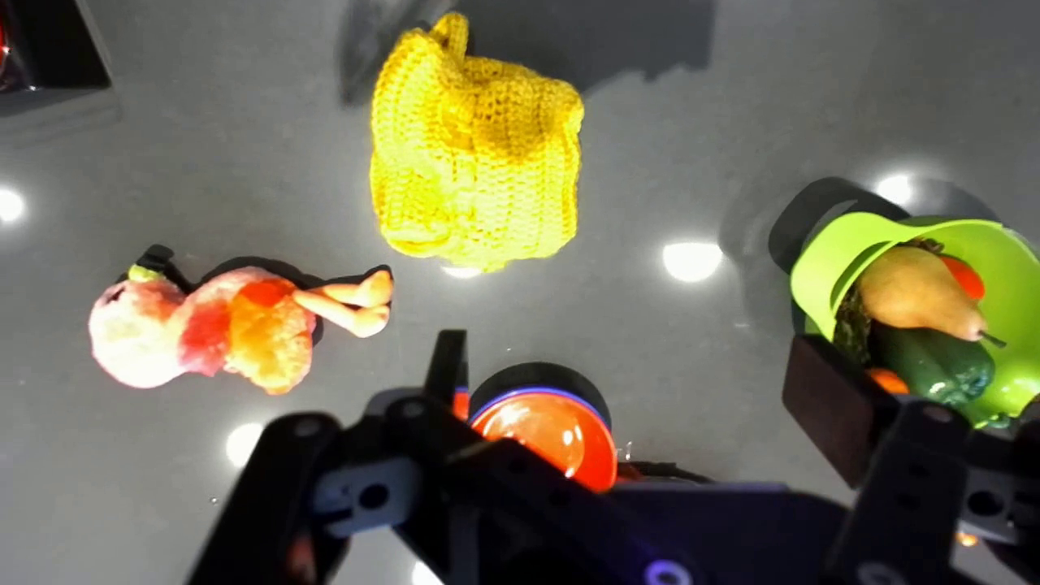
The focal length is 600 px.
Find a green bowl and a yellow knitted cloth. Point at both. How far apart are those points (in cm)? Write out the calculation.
Green bowl: pixel (812, 285), depth ≈ 44.4 cm
Yellow knitted cloth: pixel (480, 153), depth ≈ 43.4 cm
Offset in the image plane ≈ 26.4 cm
Depth offset = 44.4 − 43.4 = 1.0 cm
Total distance = √(offset in the image plane² + depth offset²) = √(26.4² + 1.0²) = 26.4 cm
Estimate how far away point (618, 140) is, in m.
0.482
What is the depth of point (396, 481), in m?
0.112
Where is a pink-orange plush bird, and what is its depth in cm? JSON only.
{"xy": [203, 325], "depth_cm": 44.2}
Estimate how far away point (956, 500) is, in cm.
8.6
